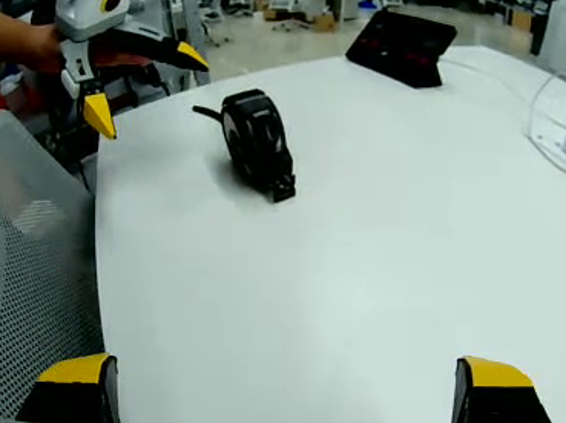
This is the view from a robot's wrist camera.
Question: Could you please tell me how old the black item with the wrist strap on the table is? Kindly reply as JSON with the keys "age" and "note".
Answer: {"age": null, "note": "I'm sorry, but the age of this item can't be told from the photo."}

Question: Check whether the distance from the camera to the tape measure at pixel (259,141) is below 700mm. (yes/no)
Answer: yes

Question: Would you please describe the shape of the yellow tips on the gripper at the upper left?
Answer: The yellow tips are tapered, narrowing to a point.

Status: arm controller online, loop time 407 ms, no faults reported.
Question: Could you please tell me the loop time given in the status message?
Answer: The reported loop time is 407 ms.

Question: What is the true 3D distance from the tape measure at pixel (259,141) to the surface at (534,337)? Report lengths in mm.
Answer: 287

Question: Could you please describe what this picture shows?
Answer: The picture shows a white table with a black tape measure on it, a dark device standing near the far edge, a gripper with yellow tips at the upper left, and yellow-and-black gripper fingers at the bottom corners.

